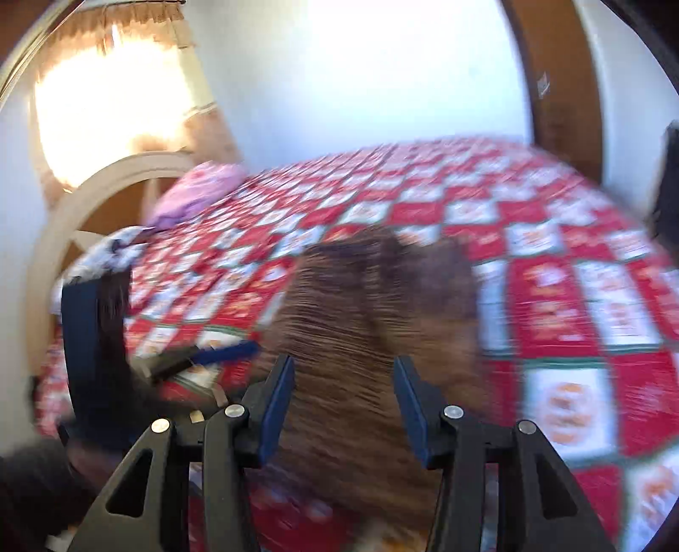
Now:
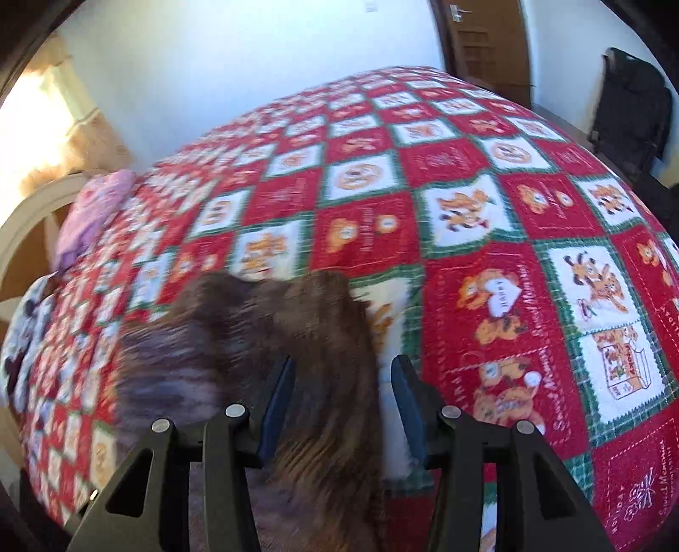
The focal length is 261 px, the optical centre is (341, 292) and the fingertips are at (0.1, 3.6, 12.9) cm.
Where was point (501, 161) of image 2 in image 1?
[561, 215]
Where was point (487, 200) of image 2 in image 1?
[548, 235]
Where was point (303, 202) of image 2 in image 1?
[432, 219]
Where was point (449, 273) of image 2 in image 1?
[522, 265]
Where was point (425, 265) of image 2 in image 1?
[509, 259]
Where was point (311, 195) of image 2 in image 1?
[437, 216]
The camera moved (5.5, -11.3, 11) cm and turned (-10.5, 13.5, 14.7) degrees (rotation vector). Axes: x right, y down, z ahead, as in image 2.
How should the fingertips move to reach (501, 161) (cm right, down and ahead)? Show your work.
In image 1: (561, 215)
Lens distortion: too large to triangulate
Estimated depth ≈ 22.2 cm
Right of the camera ≈ 17.7 cm
Down from the camera ≈ -14.4 cm
Offset = (right, down, depth) - fingertips = (17.7, -14.4, 22.2) - (0.1, 3.6, 12.9) = (17.6, -18.0, 9.3) cm
Between the fingers? no
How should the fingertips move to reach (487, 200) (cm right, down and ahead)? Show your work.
In image 1: (548, 235)
Lens distortion: too large to triangulate
Estimated depth ≈ 19.5 cm
Right of the camera ≈ 12.9 cm
Down from the camera ≈ -8.1 cm
Offset = (right, down, depth) - fingertips = (12.9, -8.1, 19.5) - (0.1, 3.6, 12.9) = (12.8, -11.7, 6.6) cm
Between the fingers? no
